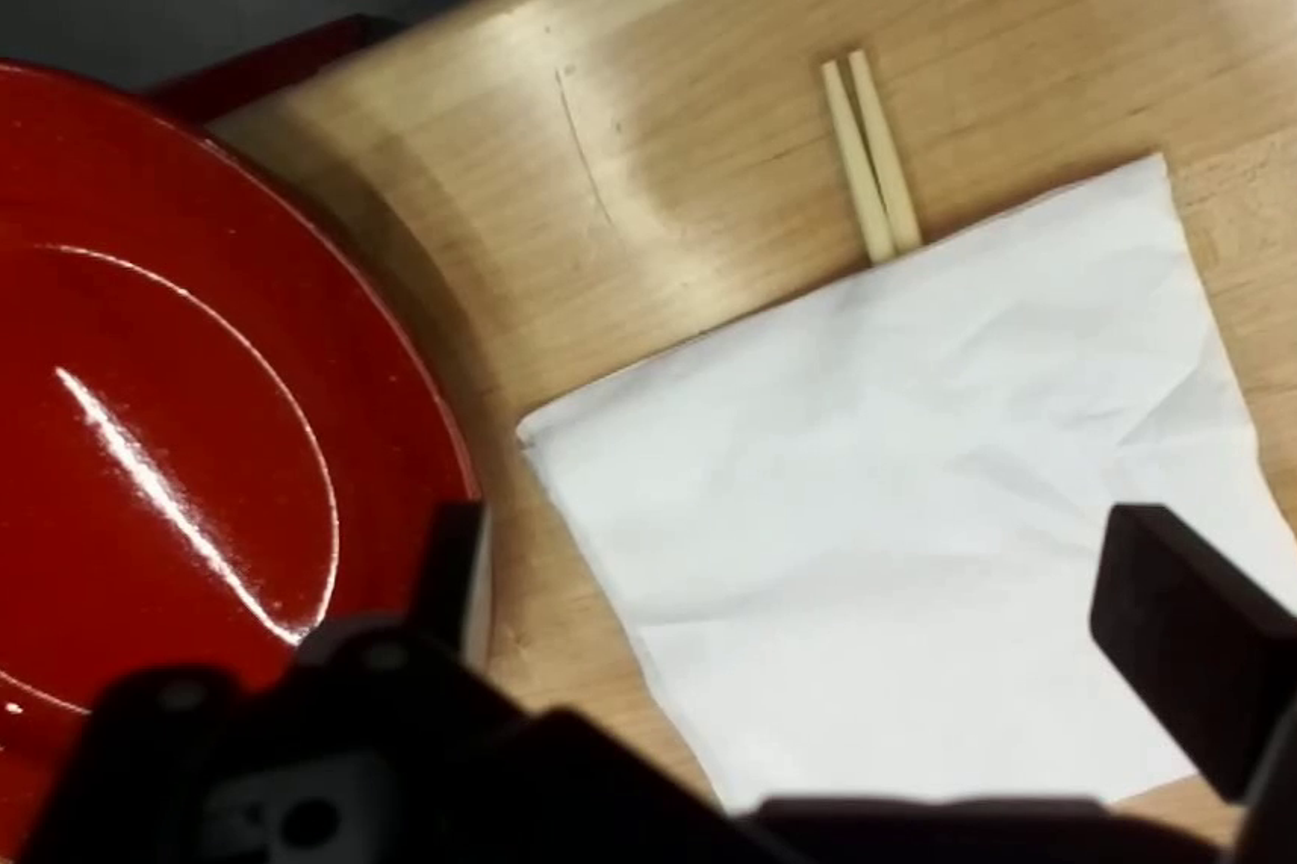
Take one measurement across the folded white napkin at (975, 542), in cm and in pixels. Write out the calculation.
True size ≈ 16.8 cm
Edges: (645, 677), (1253, 430)
Size in pixels = √((1253 - 645)² + (677 - 430)²) = 656 px
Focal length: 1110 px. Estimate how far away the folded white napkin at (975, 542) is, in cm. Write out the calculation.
Distance from the camera = focal length × true size / size in pixels = 1110 × 16.8 / 656 = 28.4 cm
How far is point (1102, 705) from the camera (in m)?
0.296
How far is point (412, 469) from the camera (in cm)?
30.0
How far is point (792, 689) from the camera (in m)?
0.313
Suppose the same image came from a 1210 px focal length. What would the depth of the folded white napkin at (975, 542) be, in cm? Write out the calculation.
Distance from the camera = focal length × true size / size in pixels = 1210 × 16.8 / 656 = 31.0 cm
